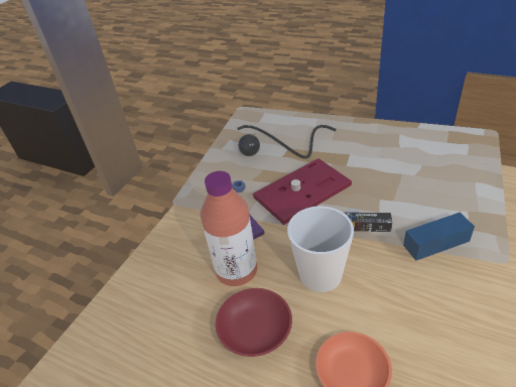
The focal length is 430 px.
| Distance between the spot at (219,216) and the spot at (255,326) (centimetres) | 14.3 |
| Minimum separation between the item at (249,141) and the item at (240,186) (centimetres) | 6.6 |
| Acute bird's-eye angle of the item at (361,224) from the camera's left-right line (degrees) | 7 |
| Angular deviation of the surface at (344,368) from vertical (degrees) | 90 |
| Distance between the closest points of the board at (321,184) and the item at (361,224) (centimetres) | 5.1 |
